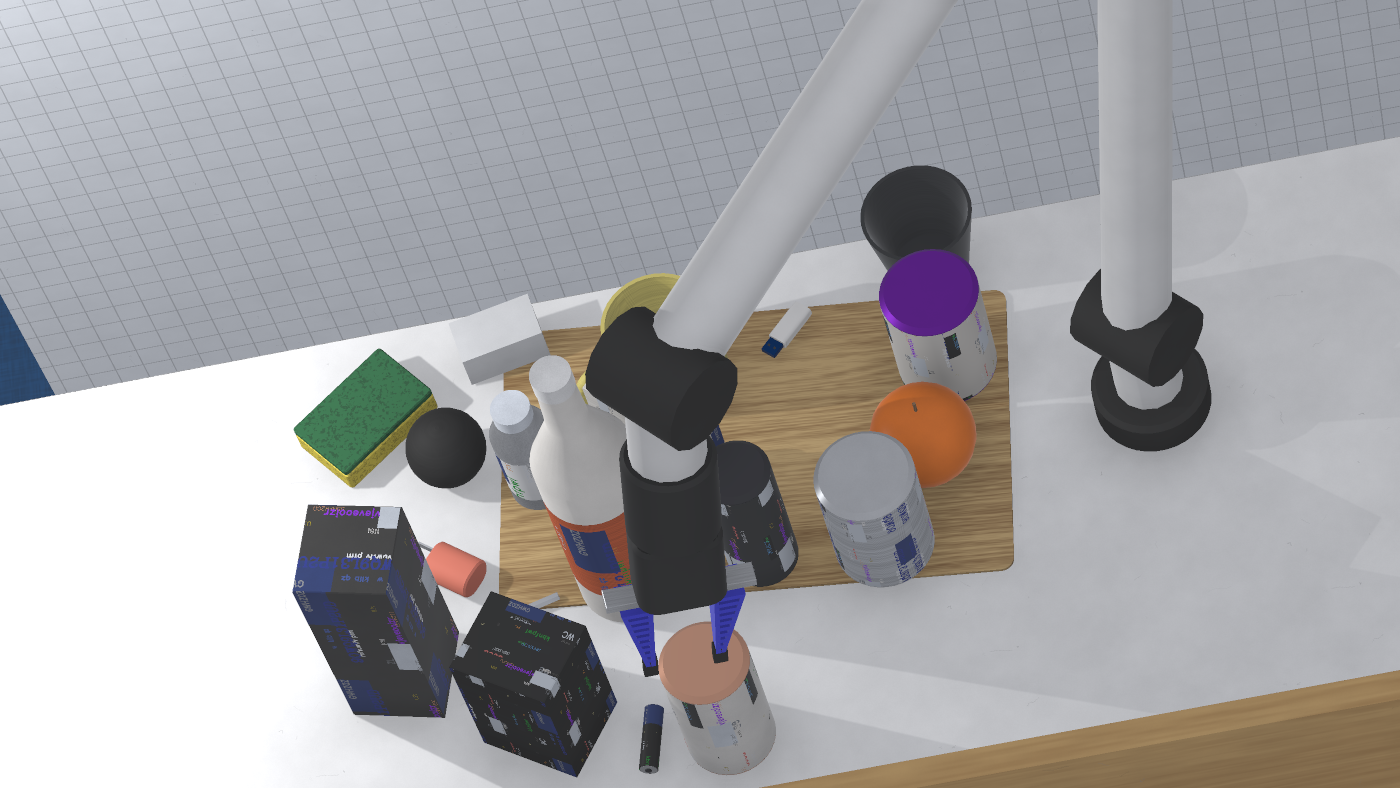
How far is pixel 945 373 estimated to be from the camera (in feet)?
13.70

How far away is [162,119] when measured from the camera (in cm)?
464.3

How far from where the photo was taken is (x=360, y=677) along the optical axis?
412.2 centimetres

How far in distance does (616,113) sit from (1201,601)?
839mm

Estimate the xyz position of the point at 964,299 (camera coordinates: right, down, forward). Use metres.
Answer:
(0.193, -0.069, 4.133)

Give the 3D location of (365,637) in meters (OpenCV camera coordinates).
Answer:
(-0.240, 0.175, 4.063)

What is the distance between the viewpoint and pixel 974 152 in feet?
15.82

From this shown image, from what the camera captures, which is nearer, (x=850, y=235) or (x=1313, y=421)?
(x=1313, y=421)

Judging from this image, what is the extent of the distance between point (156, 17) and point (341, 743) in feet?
2.24

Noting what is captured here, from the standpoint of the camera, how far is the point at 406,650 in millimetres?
4073

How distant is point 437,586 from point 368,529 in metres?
0.12

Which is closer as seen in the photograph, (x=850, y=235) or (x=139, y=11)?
(x=139, y=11)

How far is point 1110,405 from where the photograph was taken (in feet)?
13.64

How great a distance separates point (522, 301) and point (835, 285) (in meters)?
0.24

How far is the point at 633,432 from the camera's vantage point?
359.5 cm

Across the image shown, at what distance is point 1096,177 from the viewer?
487.6cm
